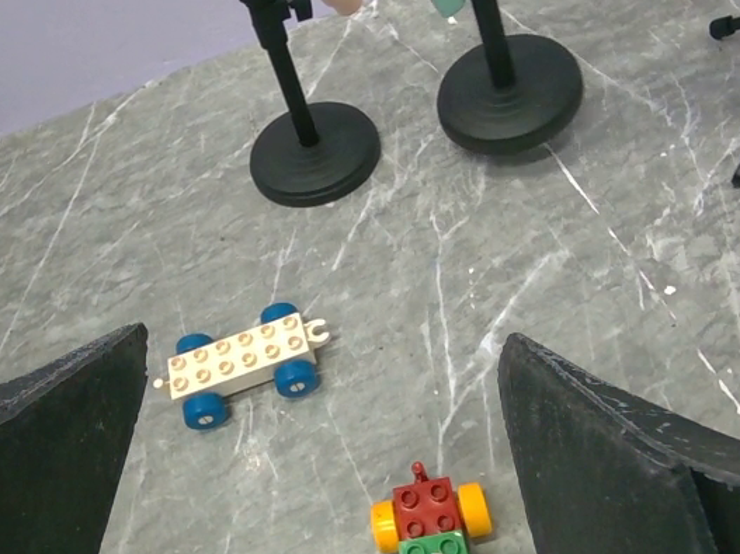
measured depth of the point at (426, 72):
22.5 inches
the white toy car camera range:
15.6 inches
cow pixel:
not found
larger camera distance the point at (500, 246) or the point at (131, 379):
the point at (500, 246)
